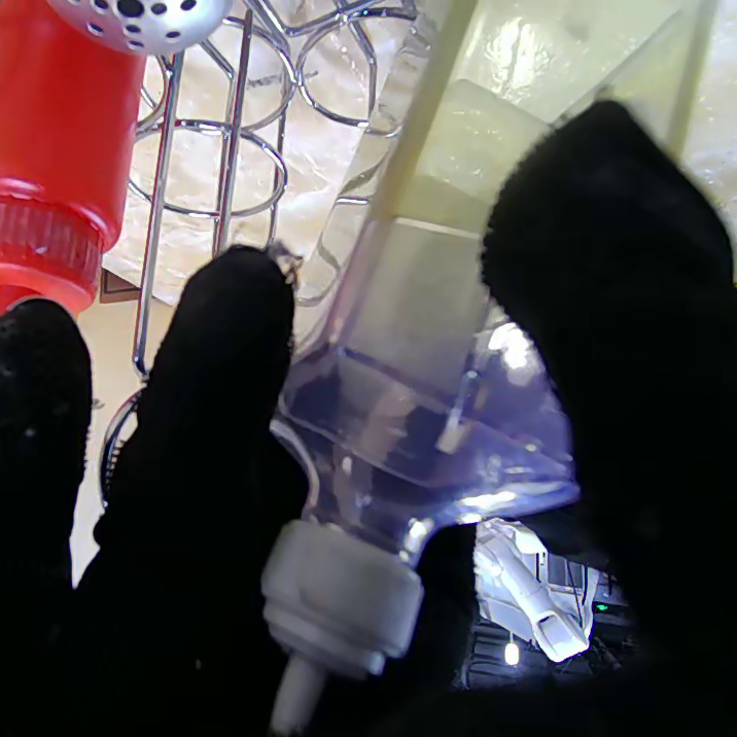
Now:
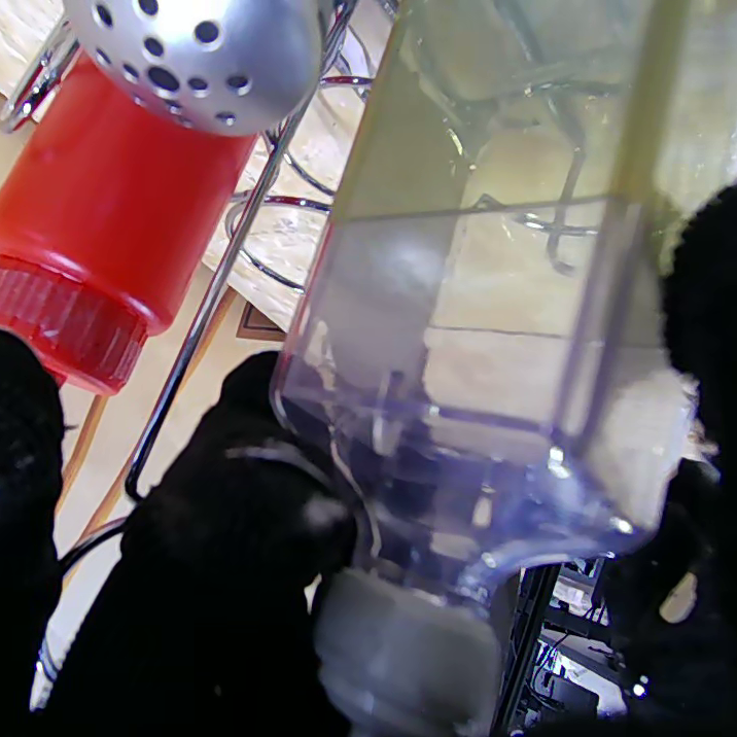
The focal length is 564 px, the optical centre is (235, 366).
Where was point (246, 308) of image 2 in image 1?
[103, 275]
